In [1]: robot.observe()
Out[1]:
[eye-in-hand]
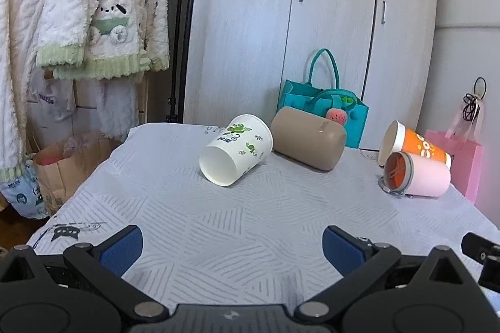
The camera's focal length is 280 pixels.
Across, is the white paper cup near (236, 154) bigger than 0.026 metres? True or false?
true
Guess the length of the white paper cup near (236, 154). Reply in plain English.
It's 0.099 metres long.
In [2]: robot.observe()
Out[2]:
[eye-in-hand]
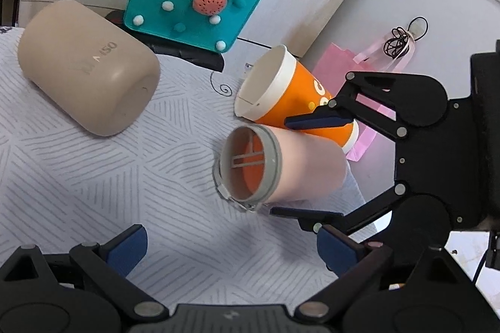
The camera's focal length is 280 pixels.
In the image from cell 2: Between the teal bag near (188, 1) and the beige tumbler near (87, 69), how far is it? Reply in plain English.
Approximately 0.504 metres.
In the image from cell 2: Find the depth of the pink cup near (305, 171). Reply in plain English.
Close to 0.207 metres.
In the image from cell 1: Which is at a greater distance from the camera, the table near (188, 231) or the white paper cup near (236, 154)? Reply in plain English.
The farther one is the white paper cup.
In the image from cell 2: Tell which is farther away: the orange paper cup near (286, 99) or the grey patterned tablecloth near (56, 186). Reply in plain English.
The orange paper cup is further.
